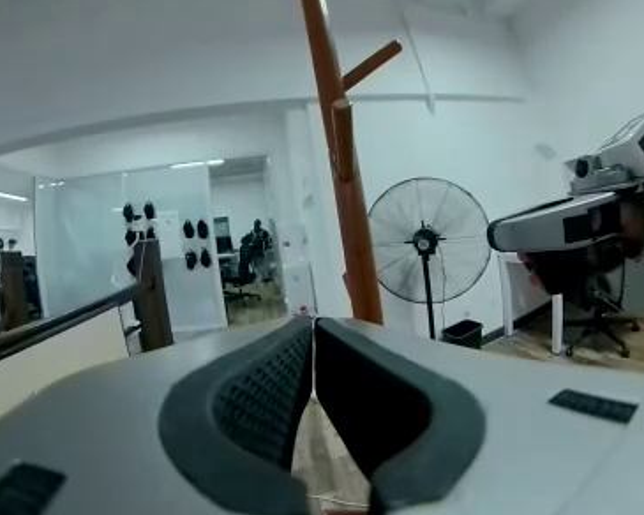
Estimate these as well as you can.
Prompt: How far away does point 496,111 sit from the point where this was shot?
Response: 2010 millimeters

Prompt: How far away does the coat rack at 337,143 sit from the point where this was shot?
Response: 233 millimeters

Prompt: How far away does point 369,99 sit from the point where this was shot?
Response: 1777 millimeters

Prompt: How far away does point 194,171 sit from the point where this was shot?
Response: 3361 millimeters

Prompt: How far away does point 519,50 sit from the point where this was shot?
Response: 1962 millimeters

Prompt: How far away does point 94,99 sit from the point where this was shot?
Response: 1343 millimeters

